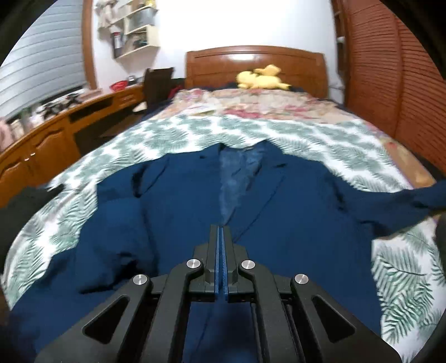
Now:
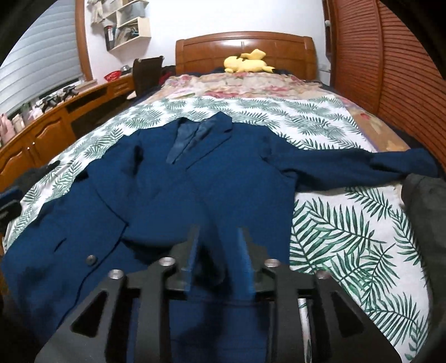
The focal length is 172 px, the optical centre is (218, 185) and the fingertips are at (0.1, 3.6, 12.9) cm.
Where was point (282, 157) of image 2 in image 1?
[356, 206]
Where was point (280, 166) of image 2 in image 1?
[358, 217]
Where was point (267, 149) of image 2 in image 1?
[336, 194]
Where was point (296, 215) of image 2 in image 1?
[373, 265]
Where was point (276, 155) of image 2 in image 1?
[350, 204]
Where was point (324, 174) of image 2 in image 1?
[388, 221]
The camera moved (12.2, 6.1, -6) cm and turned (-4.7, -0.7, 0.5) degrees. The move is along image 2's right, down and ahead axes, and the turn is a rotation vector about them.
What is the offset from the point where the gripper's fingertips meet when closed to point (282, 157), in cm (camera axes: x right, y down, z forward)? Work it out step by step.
Match in image 1: (356, 206)
Lens distortion: too large to triangulate
Depth ≈ 27.3 cm
Right of the camera ≈ 10.9 cm
Down from the camera ≈ -4.6 cm
From the fingertips = (right, down, depth) - fingertips = (10.9, -4.6, 27.3) - (0.1, 3.6, 12.9) = (10.8, -8.2, 14.4) cm
Would the fingertips close on that exact spot? no
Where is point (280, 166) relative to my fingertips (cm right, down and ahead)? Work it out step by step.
Match in image 1: (358, 217)
Lens distortion: too large to triangulate
Depth ≈ 25.9 cm
Right of the camera ≈ 10.0 cm
Down from the camera ≈ -3.0 cm
From the fingertips = (right, down, depth) - fingertips = (10.0, -3.0, 25.9) - (0.1, 3.6, 12.9) = (9.9, -6.6, 13.0) cm
Would the fingertips close on that exact spot? no
